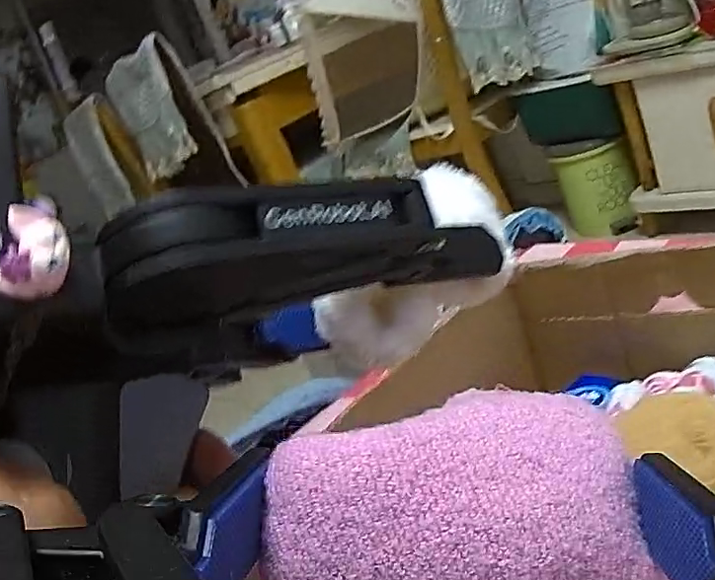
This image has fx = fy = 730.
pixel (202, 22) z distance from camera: 3.01 metres
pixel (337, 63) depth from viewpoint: 1.57 metres
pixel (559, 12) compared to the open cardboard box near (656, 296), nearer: The open cardboard box near (656, 296)
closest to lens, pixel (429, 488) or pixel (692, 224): Pixel (429, 488)
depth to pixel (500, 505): 0.11 metres
